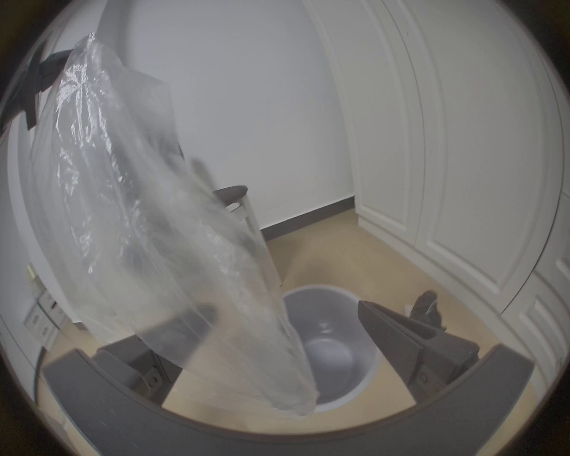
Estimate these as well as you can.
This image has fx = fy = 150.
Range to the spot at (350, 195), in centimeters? The depth is 101.3 cm.
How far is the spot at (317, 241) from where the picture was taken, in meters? I'd say 0.852 m.
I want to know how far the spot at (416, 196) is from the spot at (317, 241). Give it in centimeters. Looks like 54.2 cm.
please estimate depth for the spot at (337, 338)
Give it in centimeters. 36.7 cm from the camera.
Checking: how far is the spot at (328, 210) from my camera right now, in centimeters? I'd estimate 101.4 cm.
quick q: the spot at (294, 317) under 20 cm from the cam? no
